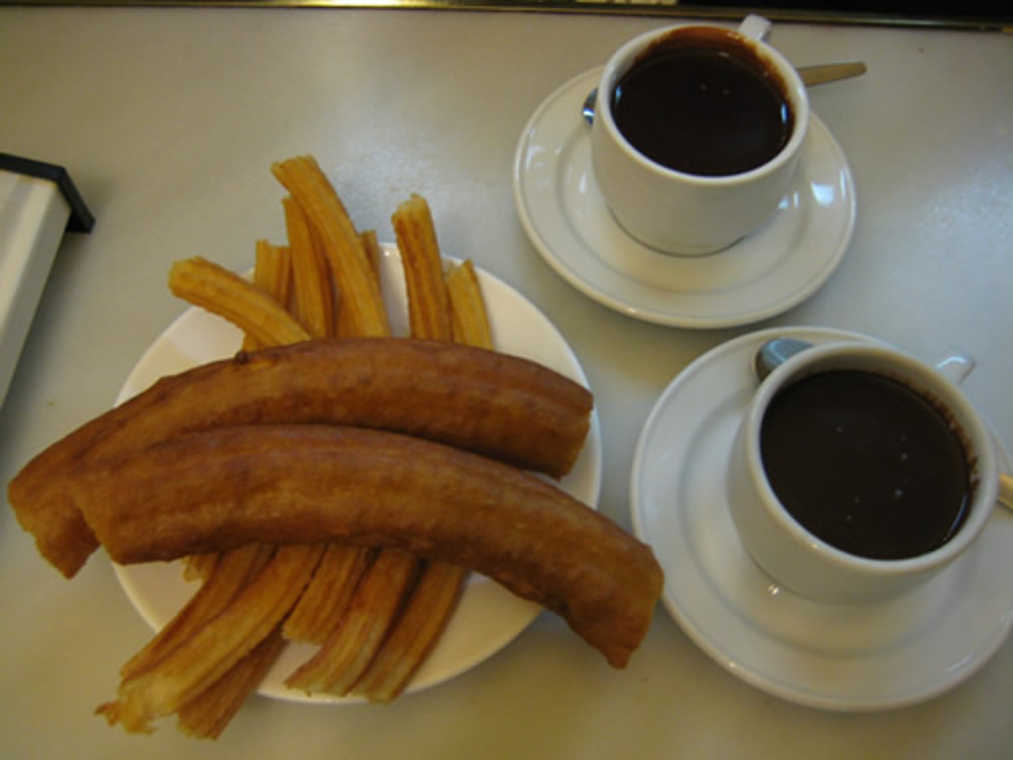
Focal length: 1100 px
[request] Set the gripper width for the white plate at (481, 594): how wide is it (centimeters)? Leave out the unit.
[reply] 18.8
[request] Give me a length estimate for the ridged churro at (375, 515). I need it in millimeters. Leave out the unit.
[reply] 202
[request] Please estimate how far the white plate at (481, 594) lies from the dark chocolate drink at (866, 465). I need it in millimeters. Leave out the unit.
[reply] 145
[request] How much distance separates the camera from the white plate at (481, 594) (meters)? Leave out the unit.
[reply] 0.408
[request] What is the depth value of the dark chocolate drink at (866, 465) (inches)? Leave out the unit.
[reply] 14.7
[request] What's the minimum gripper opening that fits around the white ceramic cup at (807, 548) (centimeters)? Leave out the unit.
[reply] 8.5
